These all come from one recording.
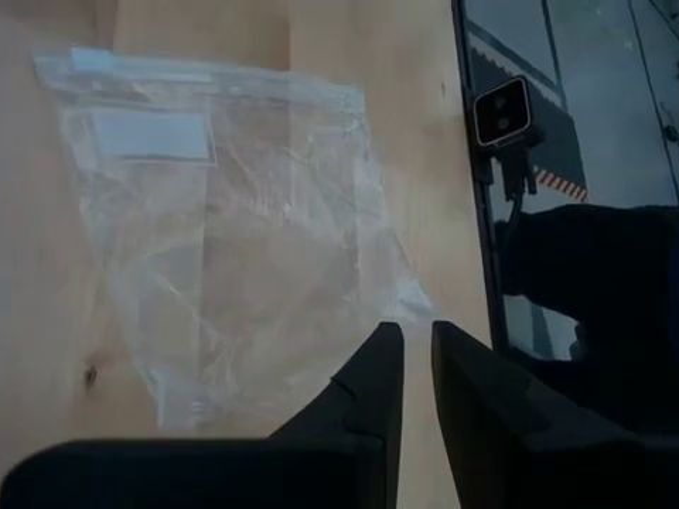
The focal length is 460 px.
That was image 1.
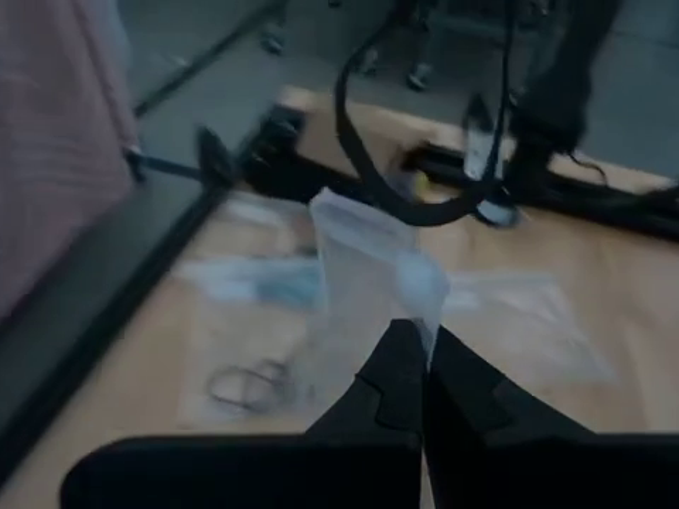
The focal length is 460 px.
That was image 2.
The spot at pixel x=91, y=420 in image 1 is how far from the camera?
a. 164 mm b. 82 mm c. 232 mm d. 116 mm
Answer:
a
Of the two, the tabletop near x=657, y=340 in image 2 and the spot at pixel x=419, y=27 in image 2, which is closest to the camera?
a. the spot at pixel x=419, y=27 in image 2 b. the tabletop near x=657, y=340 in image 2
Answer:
b
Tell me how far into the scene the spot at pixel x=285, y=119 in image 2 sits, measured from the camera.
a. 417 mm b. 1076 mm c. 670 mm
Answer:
c
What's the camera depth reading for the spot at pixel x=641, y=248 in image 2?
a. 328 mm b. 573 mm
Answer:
b
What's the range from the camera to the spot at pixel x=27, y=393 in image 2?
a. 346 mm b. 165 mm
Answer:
a
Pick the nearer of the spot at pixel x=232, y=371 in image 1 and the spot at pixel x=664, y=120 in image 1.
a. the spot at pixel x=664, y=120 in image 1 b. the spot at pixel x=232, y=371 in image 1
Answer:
b
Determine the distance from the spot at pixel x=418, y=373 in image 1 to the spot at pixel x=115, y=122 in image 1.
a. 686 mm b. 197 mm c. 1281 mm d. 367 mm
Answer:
b
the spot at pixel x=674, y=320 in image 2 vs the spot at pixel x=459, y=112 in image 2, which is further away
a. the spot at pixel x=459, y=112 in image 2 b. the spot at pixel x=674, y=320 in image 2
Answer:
a
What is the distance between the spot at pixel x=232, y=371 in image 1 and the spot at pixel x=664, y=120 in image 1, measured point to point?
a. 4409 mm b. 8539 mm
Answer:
a
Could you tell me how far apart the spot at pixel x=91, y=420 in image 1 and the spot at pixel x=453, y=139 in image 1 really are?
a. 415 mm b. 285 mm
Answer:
b
